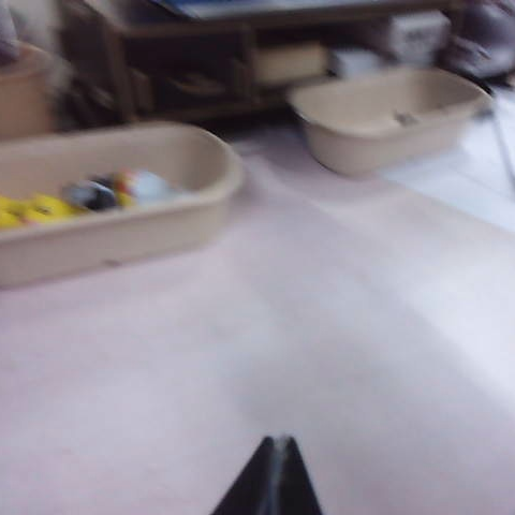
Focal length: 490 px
how much do we shift the wrist sideways to center the fingers on the yellow doll located at (14, 207)
Answer in a sentence. -> Centering the tool tip on the yellow doll located at (14, 207) calls for a sideways translation of 193 millimetres left.
What's the along-axis gap between the gripper tips and the yellow doll located at (14, 207)? Answer in a sentence. -> Projected onto the approach axis, the distance from the fingertips to the yellow doll located at (14, 207) comes to 222 millimetres.
